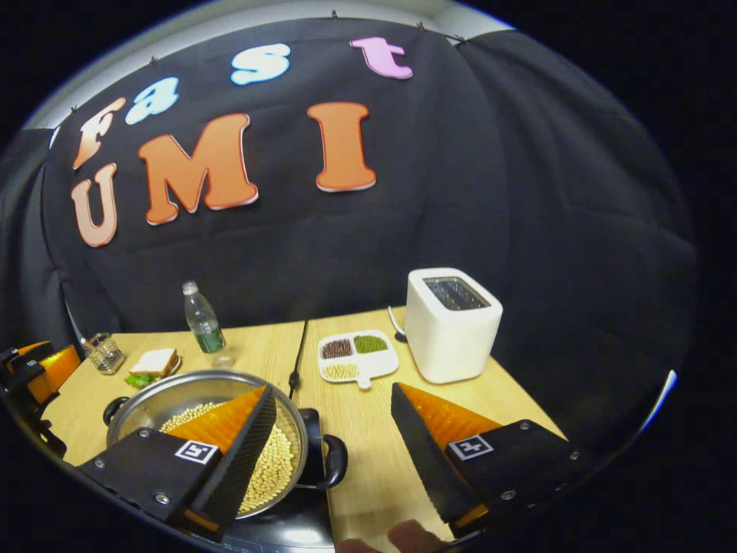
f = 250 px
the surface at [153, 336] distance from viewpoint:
56.1 cm.
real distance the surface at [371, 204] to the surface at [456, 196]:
26.7 cm.
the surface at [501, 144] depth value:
61.5 cm.
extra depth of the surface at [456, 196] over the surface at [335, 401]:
28.2 cm.
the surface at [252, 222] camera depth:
56.9 cm.
